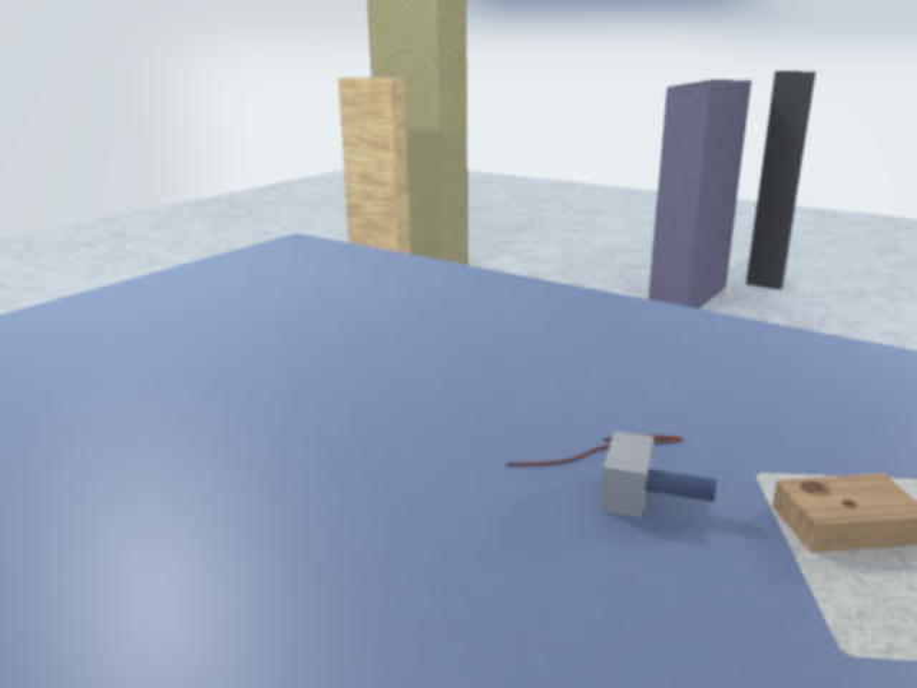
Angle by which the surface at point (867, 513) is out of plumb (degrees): 88 deg
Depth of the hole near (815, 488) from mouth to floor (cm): 0.8 cm
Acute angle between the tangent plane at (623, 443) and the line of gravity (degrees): 90 deg
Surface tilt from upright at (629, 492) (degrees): 0 deg
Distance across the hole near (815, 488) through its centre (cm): 2.7 cm
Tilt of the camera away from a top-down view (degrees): 68 deg
